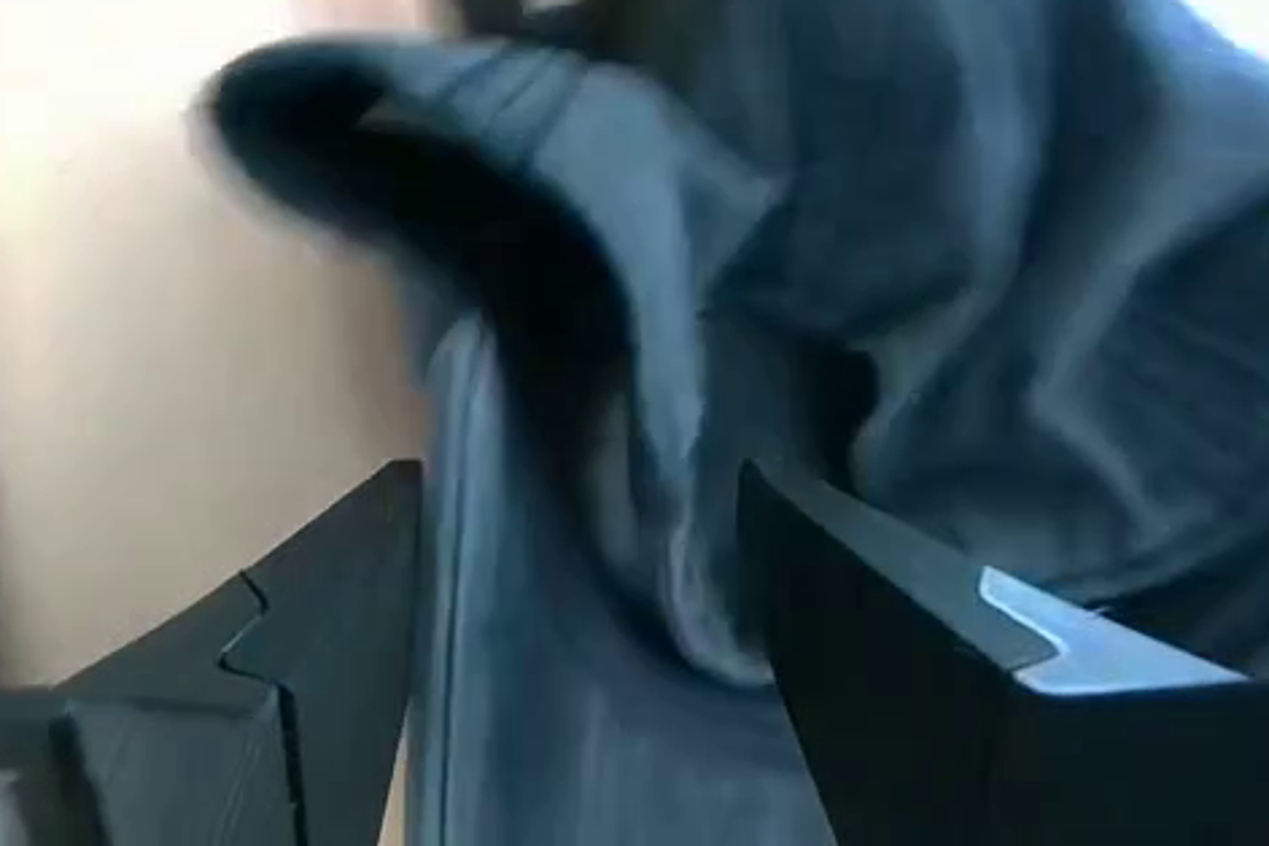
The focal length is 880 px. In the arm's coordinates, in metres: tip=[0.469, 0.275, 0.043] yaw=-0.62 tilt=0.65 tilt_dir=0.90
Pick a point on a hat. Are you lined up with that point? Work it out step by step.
Hat: pixel (564, 497)
Spot straight below the gripper: (586, 528)
Error right in the image ≈ -0.003 m
Error up in the image ≈ 0.005 m
Image right, in the arm's axes = (cos(yaw), sin(yaw)) = (cos(-0.62), sin(-0.62)) = (0.814, -0.581)
Image up, in the arm's axes = (-sin(yaw), cos(yaw)) = (0.581, 0.814)
Move = error right · image right + error up · image up = -0.003 · (0.814, -0.581) + 0.005 · (0.581, 0.814) = (0.000, 0.006) m
Goal = tip + move = (0.469, 0.275) + (0.000, 0.006) = (0.469, 0.281) m
Length of the move = √(0.000² + 0.006²) = 0.006 m
Lined up (within 0.02 m)? 0.006 < 0.02, so yes
